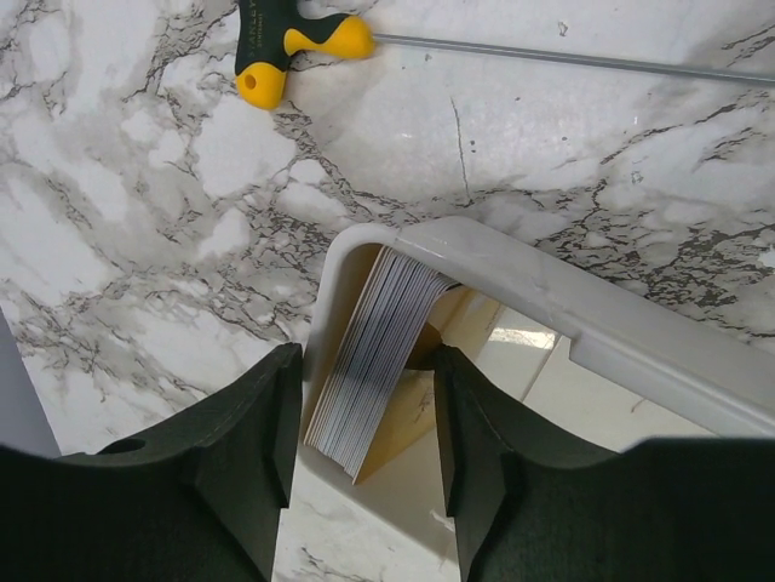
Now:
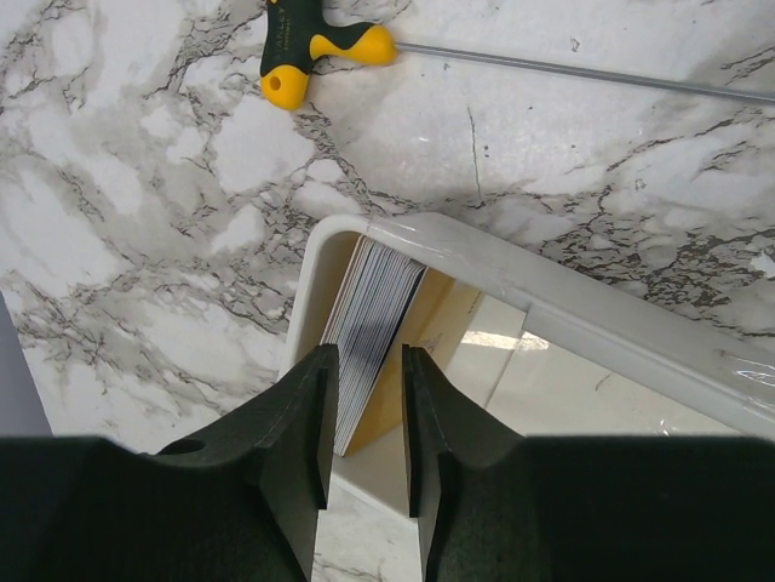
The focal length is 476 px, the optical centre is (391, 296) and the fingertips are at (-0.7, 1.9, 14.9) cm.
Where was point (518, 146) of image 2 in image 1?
[506, 139]
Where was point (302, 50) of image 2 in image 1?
[276, 46]
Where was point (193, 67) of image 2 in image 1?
[170, 67]
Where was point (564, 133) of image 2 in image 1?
[555, 125]
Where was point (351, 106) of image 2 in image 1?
[331, 102]
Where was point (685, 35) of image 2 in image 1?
[683, 14]
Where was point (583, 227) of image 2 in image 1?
[577, 224]
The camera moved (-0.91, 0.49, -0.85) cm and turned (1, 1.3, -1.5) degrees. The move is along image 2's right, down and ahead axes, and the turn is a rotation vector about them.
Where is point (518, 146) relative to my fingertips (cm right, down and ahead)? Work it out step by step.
Same point in image 1: (506, 139)
Lens distortion: small
Corrected for the turn = (506, 139) rotated by (-1, -1.3, 1.5) degrees = (498, 152)
Parallax in x = 498 − 518 = -20 px
Pixels from centre = 498 − 391 = 107 px
Depth = (focal length × move right − pixels from centre × move ahead) ÷ parallax = (476 × (-0.91) − 107 × (-0.85)) ÷ (-20) = (-433.16 − (-90.95)) ÷ (-20) = -342.21 ÷ (-20) = 17.1 cm
Right of the camera = (x − centre x) × depth ÷ focal length = (518 − 391) × 17.1 ÷ 476 = 4.6 cm
Down from the camera = (y − centre y) × depth ÷ focal length = (146 − 296) × 17.1 ÷ 476 = -5.4 cm
From the fingertips = (right, down, depth) − fingertips = (4.6, -5.4, 17.1) − (-0.7, 1.9, 14.9) = (5.3, -7.3, 2.2) cm
Between the fingers? no
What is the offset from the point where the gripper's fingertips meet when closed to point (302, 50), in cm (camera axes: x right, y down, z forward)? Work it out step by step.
Same point in image 1: (276, 46)
Lens distortion: small
Corrected for the turn = (276, 46) rotated by (-1, -1.3, 1.5) degrees = (272, 52)
Parallax in x = 272 − 302 = -30 px
Pixels from centre = 272 − 391 = -119 px
Depth = (focal length × move right − pixels from centre × move ahead) ÷ parallax = (476 × (-0.91) − (-119) × (-0.85)) ÷ (-30) = (-433.16 − 101.15) ÷ (-30) = -534.31 ÷ (-30) = 17.8 cm
Right of the camera = (x − centre x) × depth ÷ focal length = (302 − 391) × 17.8 ÷ 476 = -3.3 cm
Down from the camera = (y − centre y) × depth ÷ focal length = (50 − 296) × 17.8 ÷ 476 = -9.2 cm
From the fingertips = (right, down, depth) − fingertips = (-3.3, -9.2, 17.8) − (-0.7, 1.9, 14.9) = (-2.6, -11.1, 2.9) cm
Between the fingers? no
